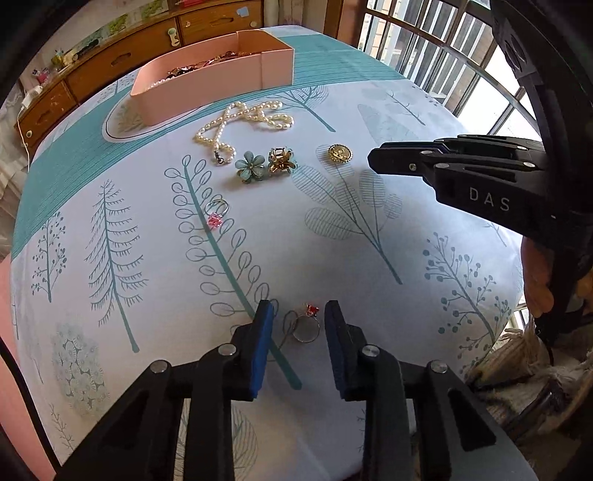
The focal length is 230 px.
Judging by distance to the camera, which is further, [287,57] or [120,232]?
[287,57]

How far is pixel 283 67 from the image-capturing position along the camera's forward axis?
18.6 centimetres

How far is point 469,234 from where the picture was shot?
15.5cm

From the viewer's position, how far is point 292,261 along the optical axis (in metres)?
0.139

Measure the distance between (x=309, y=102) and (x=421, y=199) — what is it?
0.483 ft

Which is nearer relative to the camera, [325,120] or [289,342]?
[289,342]

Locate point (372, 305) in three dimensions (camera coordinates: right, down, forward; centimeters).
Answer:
(4.8, 3.3, 13.2)

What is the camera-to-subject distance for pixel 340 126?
18.6 cm

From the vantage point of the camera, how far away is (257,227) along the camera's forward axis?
14.6 centimetres

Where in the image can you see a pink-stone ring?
[216,217]

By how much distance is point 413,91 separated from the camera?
0.232 m

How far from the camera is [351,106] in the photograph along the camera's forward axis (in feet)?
0.660

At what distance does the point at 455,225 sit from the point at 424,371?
0.462ft

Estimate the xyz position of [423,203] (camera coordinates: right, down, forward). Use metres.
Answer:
(0.104, -0.039, 0.161)

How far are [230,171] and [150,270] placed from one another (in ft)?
0.307

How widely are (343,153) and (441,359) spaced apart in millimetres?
171

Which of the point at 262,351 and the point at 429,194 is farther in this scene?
the point at 429,194

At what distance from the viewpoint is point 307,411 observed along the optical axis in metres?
0.108

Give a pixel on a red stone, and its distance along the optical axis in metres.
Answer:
(307, 326), 0.127 metres

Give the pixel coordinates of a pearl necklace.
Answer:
(245, 114)
